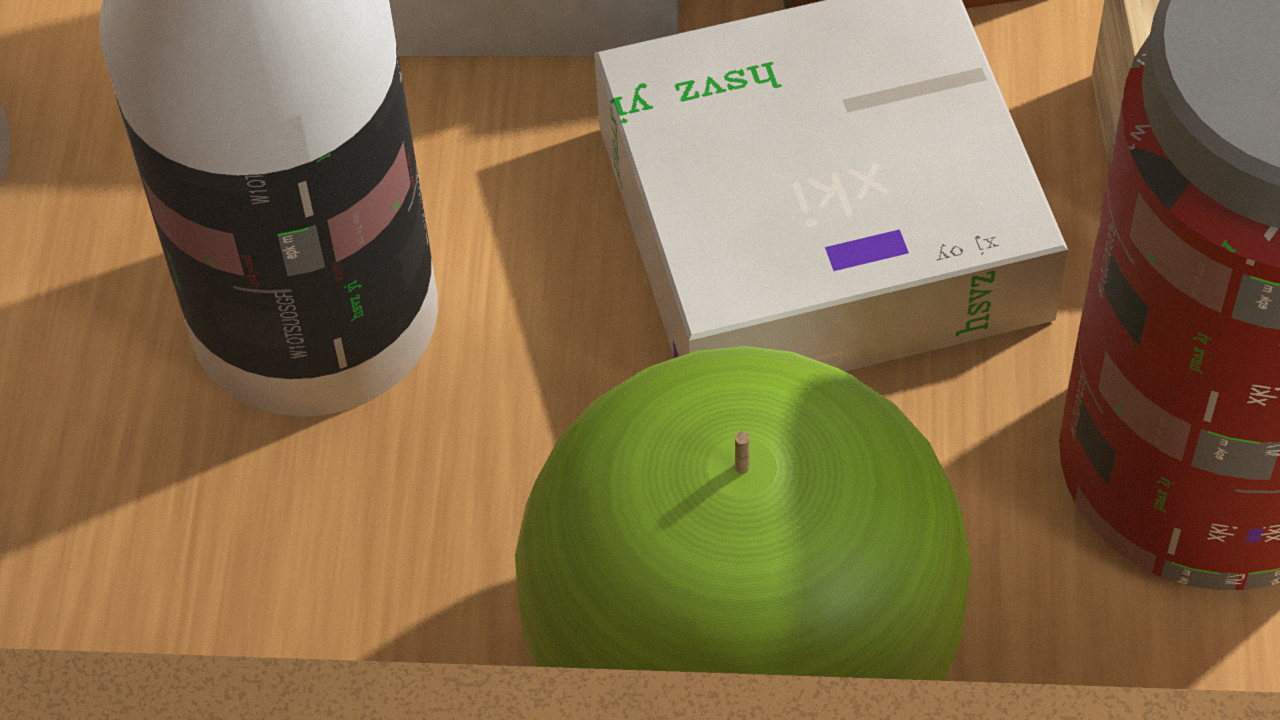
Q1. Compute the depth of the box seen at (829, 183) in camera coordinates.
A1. I'd estimate 580 millimeters.

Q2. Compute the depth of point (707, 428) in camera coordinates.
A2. I'd estimate 493 millimeters.

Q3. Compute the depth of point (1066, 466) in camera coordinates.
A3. I'd estimate 563 millimeters.

